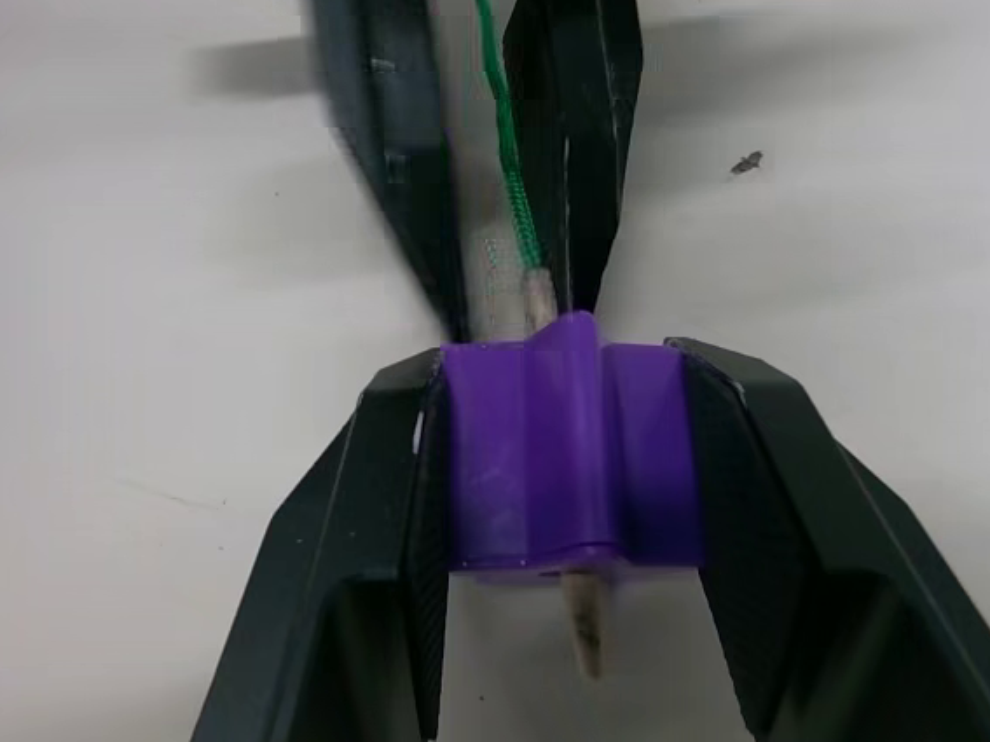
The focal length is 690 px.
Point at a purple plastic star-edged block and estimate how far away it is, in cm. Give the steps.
Pixel: (571, 458)
Endpoints: (567, 315), (576, 566)
Size in pixels = sqrt((576 - 567)^2 + (566 - 315)^2) = 251 px
Physical size ≈ 3.0 cm
Depth = focal length * physical size / size in pixels = 690 * 3.0 / 251 = 8.2 cm
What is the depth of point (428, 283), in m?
0.099
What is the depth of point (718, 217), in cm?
12.1
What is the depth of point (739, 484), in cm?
7.0
